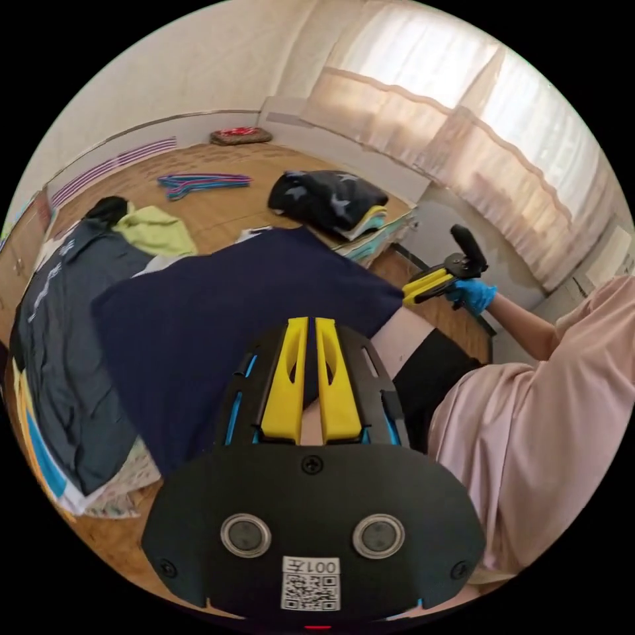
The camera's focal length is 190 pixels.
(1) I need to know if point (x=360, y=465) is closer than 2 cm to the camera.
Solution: no
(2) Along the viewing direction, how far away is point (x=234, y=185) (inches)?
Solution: 23.0 in
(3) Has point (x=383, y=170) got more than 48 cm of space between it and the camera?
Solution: yes
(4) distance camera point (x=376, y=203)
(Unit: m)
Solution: 0.458 m
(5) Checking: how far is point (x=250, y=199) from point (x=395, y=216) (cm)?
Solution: 69.6 cm
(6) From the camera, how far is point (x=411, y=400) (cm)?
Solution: 25.6 cm
